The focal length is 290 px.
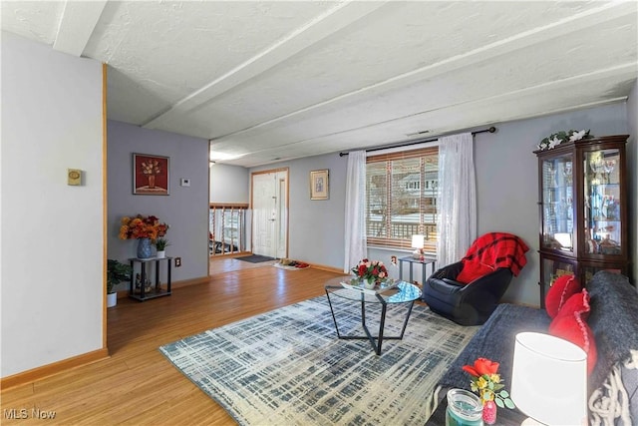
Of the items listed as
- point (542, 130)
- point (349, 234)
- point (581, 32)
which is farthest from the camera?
point (349, 234)

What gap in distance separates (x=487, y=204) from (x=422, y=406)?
2.84 meters

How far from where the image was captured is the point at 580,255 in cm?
267

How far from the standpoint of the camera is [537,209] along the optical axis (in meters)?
3.39

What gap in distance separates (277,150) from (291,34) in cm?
357

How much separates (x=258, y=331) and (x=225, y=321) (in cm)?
48

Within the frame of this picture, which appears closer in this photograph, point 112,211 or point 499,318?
point 499,318

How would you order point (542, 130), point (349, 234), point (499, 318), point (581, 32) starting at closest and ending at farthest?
point (581, 32) < point (499, 318) < point (542, 130) < point (349, 234)

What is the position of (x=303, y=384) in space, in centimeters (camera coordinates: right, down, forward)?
(-10, 116, 197)

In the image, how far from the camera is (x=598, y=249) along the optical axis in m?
2.64

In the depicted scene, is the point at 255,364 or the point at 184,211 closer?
the point at 255,364

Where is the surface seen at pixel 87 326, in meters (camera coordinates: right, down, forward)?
(-1.79, 0.88, 2.24)

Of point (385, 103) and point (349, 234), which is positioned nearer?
point (385, 103)

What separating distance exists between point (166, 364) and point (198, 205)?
2851mm

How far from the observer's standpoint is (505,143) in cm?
362

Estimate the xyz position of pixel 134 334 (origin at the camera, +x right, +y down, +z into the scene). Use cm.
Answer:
(-174, 114, 273)

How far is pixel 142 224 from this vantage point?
3.77m

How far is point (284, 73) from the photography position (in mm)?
2389

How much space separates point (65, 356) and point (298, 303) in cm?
221

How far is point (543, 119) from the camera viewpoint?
3.35 meters

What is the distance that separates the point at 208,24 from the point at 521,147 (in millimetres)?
3573

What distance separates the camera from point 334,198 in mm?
5613

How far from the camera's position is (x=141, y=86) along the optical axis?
2.71 m
